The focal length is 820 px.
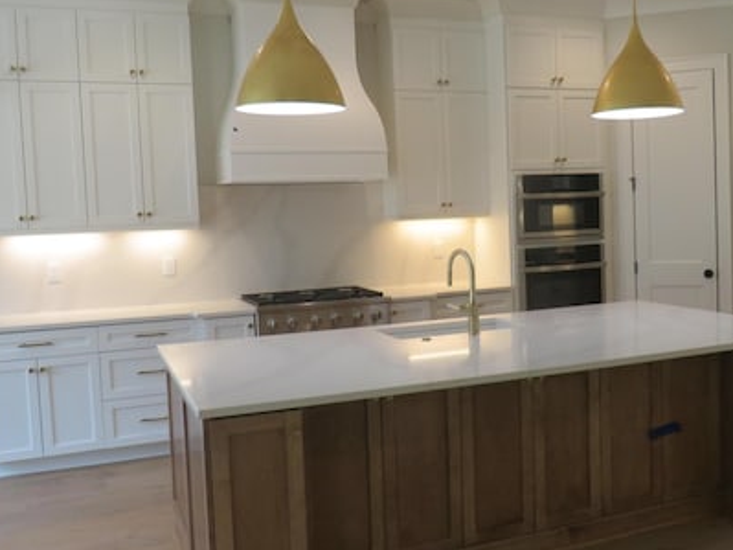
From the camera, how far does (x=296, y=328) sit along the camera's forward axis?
16.5 feet

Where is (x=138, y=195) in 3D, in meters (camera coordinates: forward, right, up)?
(5.12, -1.36, 0.48)

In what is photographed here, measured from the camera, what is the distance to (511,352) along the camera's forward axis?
3.10 m

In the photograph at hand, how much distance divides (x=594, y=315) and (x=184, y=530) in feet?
6.73

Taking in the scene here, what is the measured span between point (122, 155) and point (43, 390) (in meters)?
1.42

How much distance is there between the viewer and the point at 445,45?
5.53m

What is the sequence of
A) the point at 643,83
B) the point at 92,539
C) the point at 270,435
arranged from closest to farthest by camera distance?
the point at 270,435
the point at 643,83
the point at 92,539

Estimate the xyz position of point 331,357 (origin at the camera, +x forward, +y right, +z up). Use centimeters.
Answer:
(315, -13, -31)

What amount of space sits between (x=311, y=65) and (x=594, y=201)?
326cm

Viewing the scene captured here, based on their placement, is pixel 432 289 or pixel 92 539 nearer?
pixel 92 539

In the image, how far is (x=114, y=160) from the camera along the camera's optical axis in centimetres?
506

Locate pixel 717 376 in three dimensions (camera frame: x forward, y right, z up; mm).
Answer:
(3560, 1573, -455)

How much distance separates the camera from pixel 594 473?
11.0ft

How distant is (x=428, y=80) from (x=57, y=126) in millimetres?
2316

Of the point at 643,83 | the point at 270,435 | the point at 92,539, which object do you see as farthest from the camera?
the point at 92,539

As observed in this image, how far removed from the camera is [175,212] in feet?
17.0

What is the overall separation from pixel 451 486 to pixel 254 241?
2816 mm

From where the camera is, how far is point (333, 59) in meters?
5.13

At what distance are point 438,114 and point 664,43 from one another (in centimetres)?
163

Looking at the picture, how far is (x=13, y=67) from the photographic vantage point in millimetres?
4864

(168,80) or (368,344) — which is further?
(168,80)

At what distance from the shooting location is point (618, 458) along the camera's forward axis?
339cm
